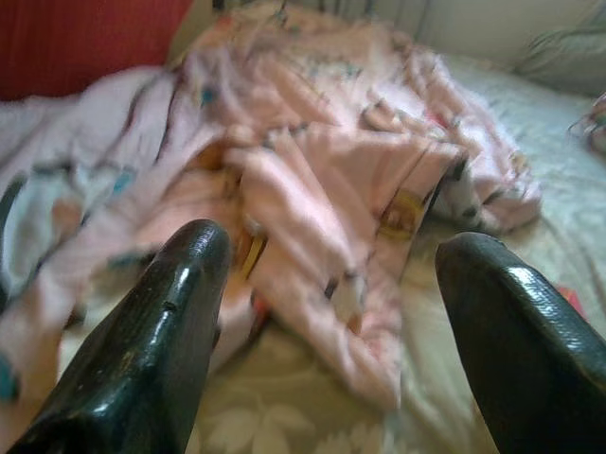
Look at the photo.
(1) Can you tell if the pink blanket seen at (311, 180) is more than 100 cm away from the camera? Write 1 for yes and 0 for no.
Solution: 0
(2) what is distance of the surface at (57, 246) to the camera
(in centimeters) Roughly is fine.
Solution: That's 32 cm.
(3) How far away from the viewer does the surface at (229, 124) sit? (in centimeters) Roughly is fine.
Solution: About 58 cm from the camera.
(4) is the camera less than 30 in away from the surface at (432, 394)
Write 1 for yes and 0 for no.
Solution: 1
